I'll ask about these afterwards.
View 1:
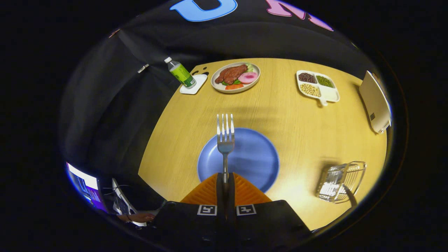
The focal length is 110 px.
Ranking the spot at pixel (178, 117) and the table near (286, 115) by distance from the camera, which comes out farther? The spot at pixel (178, 117).
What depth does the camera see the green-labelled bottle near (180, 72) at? Approximately 16.1 inches.
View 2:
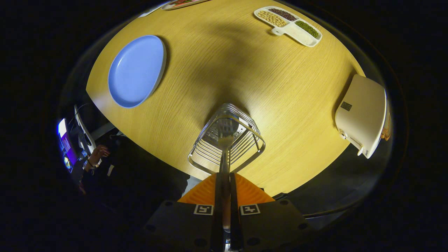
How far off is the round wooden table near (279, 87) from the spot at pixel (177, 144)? Approximately 10.6 inches.
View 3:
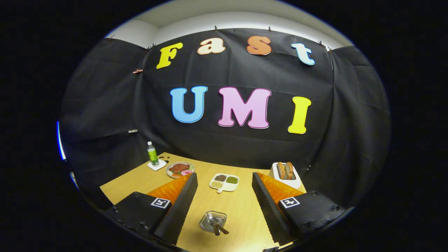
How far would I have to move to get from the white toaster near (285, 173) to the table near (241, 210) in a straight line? Approximately 10.1 inches.
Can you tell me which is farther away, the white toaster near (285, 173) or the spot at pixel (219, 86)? The spot at pixel (219, 86).
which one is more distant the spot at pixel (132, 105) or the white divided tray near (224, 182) The spot at pixel (132, 105).
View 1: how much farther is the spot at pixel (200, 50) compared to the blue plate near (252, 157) Approximately 8.7 inches.
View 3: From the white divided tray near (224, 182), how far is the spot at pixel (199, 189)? Approximately 5.7 inches.
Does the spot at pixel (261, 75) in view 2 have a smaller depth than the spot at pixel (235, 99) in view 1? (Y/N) Y.
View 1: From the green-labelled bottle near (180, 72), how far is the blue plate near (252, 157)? Approximately 18.4 inches.
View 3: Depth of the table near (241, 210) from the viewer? Approximately 14.4 inches.
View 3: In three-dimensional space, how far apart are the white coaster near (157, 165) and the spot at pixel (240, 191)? Approximately 24.5 inches.
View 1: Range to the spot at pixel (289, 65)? Approximately 14.1 inches.
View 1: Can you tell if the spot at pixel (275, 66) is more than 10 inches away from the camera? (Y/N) Y.
